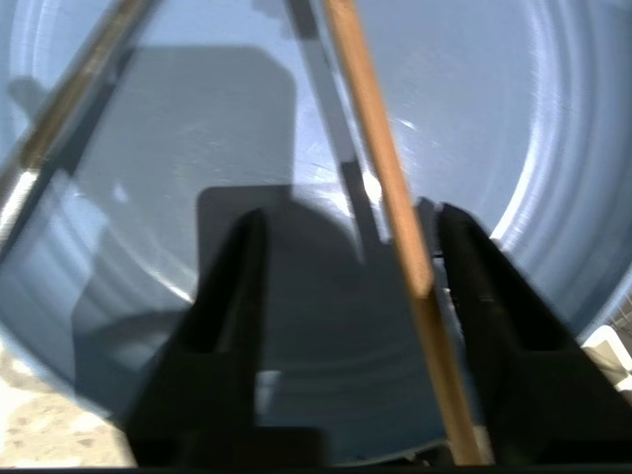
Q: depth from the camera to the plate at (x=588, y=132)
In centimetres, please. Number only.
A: 12.6
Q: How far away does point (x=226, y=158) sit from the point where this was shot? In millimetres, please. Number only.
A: 135
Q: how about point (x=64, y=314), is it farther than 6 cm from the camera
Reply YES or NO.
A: YES.
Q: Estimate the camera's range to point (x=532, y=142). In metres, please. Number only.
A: 0.132
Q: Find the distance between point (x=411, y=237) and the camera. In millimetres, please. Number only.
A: 117
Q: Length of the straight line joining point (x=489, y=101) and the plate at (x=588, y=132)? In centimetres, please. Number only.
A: 3.0
